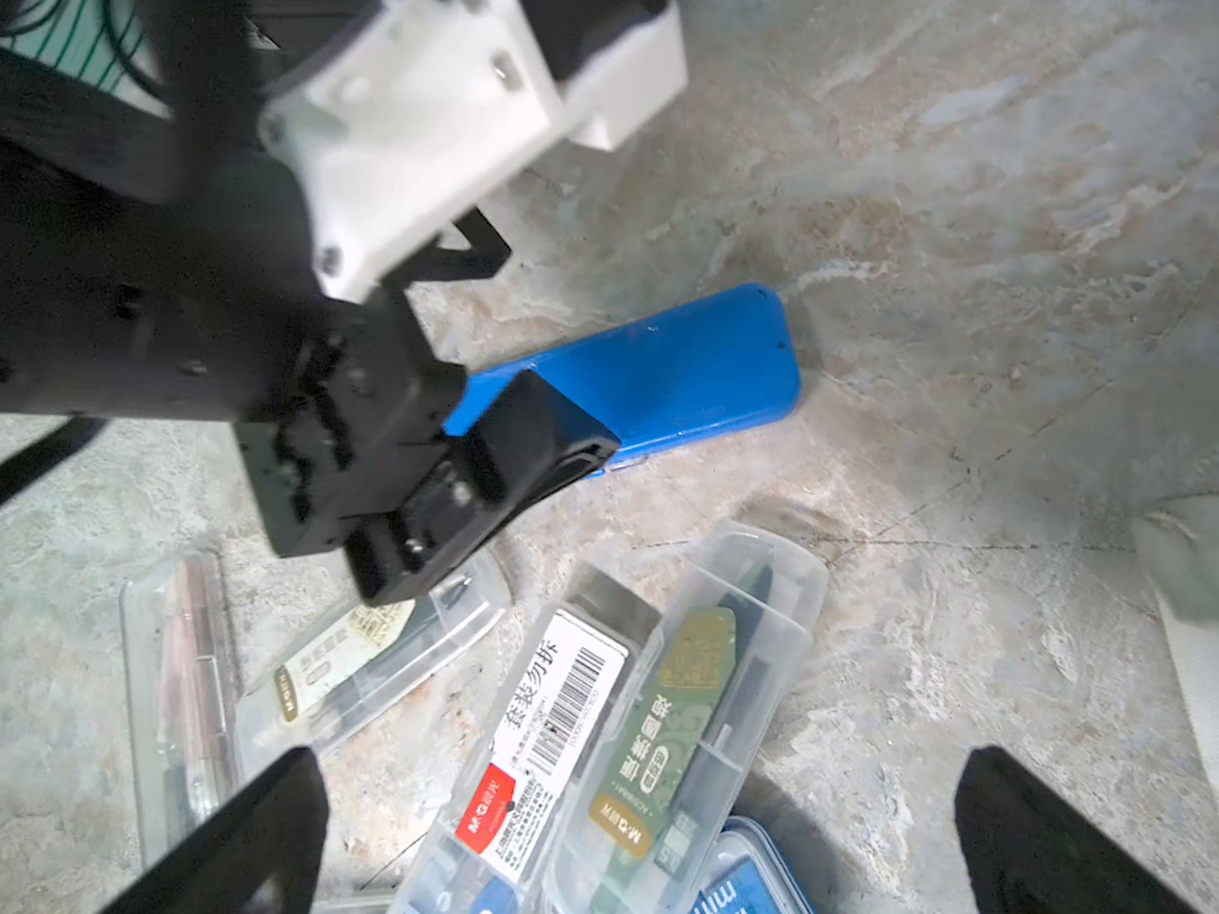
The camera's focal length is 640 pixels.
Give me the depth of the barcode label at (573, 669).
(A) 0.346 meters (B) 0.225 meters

(B) 0.225 meters

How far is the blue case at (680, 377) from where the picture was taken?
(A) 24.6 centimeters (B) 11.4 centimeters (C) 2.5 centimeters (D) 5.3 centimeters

(A) 24.6 centimeters

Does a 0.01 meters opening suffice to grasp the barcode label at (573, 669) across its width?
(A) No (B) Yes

(A) No

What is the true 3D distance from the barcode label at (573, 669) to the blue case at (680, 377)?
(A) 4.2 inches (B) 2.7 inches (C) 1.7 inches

(A) 4.2 inches

